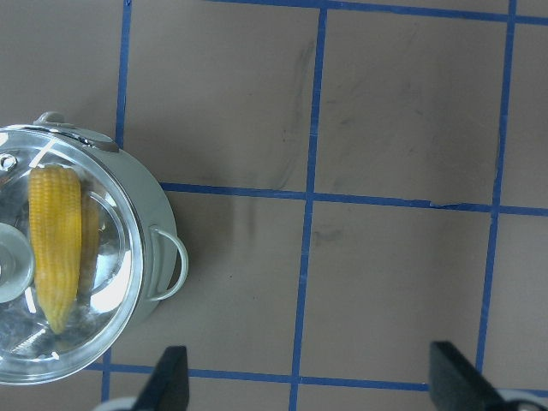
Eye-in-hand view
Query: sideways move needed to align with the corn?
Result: 23.7 centimeters to the left, approximately.
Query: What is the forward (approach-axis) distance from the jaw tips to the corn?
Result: About 23.9 centimeters.
